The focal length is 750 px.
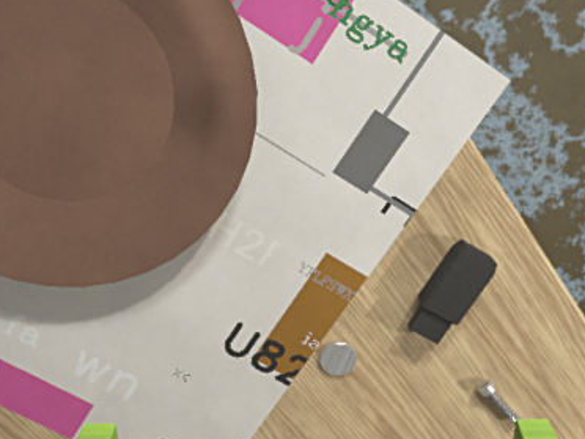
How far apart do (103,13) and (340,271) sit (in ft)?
0.600

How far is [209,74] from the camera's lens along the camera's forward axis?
371mm

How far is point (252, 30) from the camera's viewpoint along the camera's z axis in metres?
0.376

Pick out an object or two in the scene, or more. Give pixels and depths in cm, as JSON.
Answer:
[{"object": "bolt", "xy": [489, 392], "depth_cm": 43.8}, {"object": "plate", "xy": [49, 106], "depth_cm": 38.1}, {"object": "plug", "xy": [452, 290], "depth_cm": 40.9}, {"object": "coin", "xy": [338, 357], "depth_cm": 43.6}]

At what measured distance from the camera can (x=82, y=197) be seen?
0.397 metres

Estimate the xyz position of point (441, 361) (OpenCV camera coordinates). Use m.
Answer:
(0.089, 0.084, 0.441)

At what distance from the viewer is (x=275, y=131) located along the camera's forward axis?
15.48 inches

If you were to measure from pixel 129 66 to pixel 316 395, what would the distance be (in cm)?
21.6

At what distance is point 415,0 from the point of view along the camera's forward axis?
3.616 feet

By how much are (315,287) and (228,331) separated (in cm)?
5.6

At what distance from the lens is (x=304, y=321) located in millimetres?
430

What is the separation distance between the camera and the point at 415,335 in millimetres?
435

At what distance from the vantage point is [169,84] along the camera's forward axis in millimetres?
380

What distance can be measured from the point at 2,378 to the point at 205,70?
0.216 m

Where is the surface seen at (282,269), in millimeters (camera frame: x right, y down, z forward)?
(-6, 28, 419)
